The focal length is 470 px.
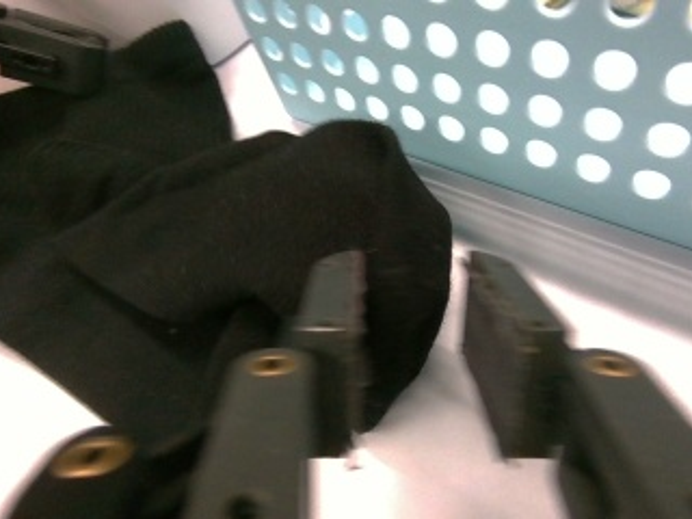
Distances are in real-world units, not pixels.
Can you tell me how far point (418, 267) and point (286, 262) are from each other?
0.150 ft

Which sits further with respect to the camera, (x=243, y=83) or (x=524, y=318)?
(x=243, y=83)

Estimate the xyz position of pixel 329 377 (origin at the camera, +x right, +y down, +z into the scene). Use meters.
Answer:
(-0.002, 0.019, 0.074)

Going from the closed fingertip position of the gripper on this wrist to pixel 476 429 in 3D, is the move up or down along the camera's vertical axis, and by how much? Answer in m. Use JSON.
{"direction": "down", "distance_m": 0.036}

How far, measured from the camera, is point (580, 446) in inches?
2.45

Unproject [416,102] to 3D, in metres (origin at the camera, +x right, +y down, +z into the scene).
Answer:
(0.023, -0.050, 0.150)

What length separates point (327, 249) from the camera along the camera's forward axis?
0.431ft

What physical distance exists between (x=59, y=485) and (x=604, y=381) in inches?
2.73

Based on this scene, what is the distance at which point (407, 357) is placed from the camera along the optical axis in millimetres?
103

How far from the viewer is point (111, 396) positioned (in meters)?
0.131

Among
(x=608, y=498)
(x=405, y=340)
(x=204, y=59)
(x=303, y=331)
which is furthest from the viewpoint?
(x=204, y=59)

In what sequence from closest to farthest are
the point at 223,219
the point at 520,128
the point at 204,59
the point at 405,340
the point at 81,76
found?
the point at 405,340, the point at 520,128, the point at 223,219, the point at 81,76, the point at 204,59

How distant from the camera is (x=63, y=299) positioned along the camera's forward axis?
6.72 inches

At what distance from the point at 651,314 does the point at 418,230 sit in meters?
0.069

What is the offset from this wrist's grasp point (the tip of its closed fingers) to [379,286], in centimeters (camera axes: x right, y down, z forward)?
(-0.8, -0.1, -1.3)

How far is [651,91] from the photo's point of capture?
100mm

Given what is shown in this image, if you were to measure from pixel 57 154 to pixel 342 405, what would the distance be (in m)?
0.202

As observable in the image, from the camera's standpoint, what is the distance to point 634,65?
3.85 inches

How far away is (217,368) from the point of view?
125 mm

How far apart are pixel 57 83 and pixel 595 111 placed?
0.226 m

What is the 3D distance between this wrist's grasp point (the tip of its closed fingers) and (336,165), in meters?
0.047

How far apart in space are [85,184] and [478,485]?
7.38 inches

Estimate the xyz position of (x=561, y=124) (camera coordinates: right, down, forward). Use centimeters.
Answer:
(5.7, -3.6, 12.1)

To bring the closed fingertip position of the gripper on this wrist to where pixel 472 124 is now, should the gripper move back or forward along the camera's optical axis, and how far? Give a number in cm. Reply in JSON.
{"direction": "forward", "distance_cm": 3.0}

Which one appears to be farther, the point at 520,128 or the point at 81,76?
the point at 81,76

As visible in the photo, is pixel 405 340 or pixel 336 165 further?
pixel 336 165

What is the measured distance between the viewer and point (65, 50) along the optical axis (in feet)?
0.699
